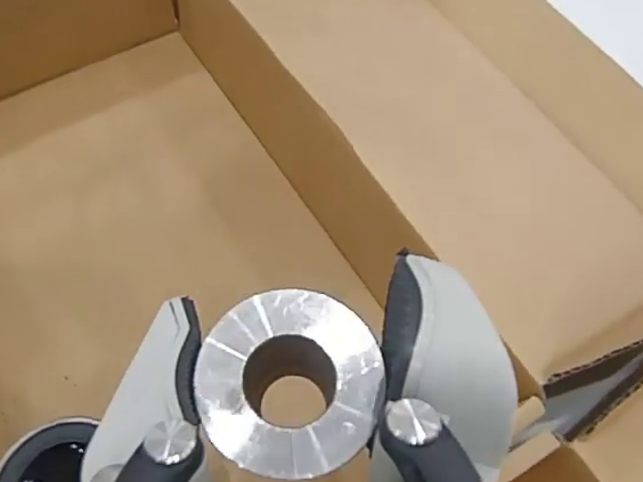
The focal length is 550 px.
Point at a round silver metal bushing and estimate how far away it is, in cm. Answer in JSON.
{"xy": [276, 334], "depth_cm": 11.3}
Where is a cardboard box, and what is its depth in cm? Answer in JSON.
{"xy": [301, 87], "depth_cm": 25.5}
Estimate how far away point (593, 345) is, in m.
0.212
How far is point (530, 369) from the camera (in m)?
0.200
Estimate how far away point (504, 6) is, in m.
0.401
